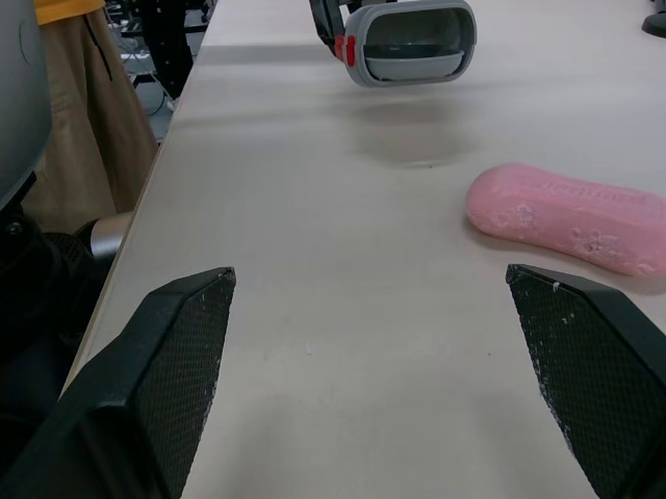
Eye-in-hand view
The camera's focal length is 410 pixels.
At what distance from the camera does point column 577, row 336 appear?
A) 7.5cm
B) 5.0cm
=> A)
At what distance from the camera does point column 203, row 286 appear?
A) 8.2cm
B) 17.8cm
C) 38.4cm
D) 3.8cm
=> A)
At what distance from the camera does point column 386, row 120 appear?
A) 18.1cm
B) 11.8cm
C) 28.0cm
=> C)
At what distance from the camera does point column 22, row 32 appear?
A) 20.8cm
B) 43.9cm
=> A)
At what distance from the camera does point column 542, row 388 appear?
A) 8.8cm
B) 5.3cm
=> A)
At what distance from the camera does point column 366, row 404 appear?
A) 12.7cm
B) 24.4cm
=> A)
What distance separates point column 366, row 404 from point column 386, row 120?
A) 12.4cm
B) 20.9cm
C) 7.3cm
=> B)
What is the depth value of point column 641, row 214?
A) 16.1cm
B) 23.2cm
=> A)
